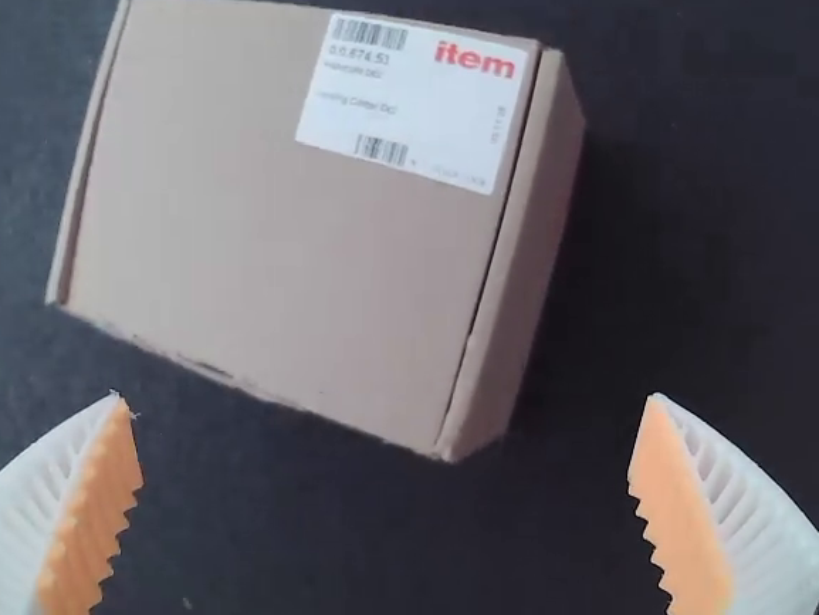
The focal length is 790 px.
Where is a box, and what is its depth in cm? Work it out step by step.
Location: (318, 198)
Edge pixels: (267, 400), (363, 14)
Size in pixels = √((363 − 267)² + (400 − 14)²) = 398 px
Physical size ≈ 12.9 cm
Depth = focal length × physical size ÷ size in pixels = 790 × 12.9 ÷ 398 = 25.6 cm
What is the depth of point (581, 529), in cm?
30.0
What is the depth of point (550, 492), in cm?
30.6
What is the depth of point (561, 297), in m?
0.31
